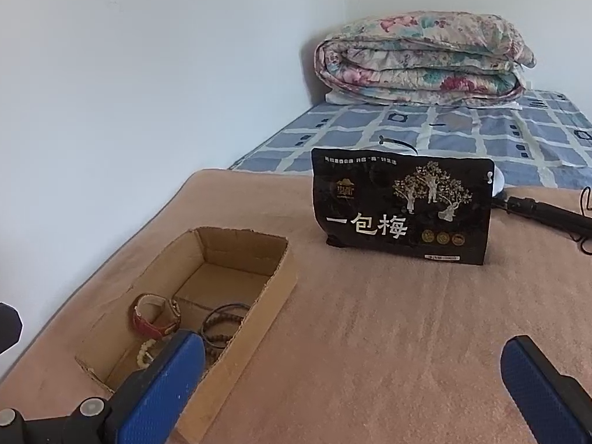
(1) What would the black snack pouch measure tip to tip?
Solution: 23.4 centimetres
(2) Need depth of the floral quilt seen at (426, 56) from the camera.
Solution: 107.6 centimetres
